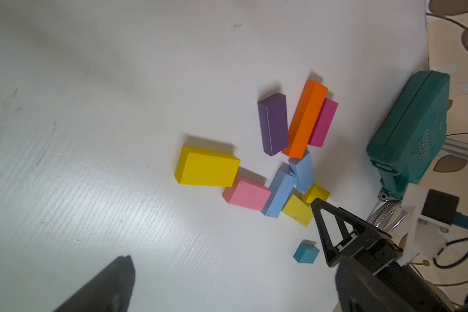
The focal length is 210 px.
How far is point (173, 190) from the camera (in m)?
0.20
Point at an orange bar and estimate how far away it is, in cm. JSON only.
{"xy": [314, 91], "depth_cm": 24.8}
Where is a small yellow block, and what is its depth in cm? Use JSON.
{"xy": [205, 168], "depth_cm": 19.6}
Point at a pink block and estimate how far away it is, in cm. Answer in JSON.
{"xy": [329, 106], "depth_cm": 27.1}
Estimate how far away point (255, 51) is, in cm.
20.0
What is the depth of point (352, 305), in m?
0.08
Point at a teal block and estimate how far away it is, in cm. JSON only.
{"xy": [306, 253], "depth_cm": 38.6}
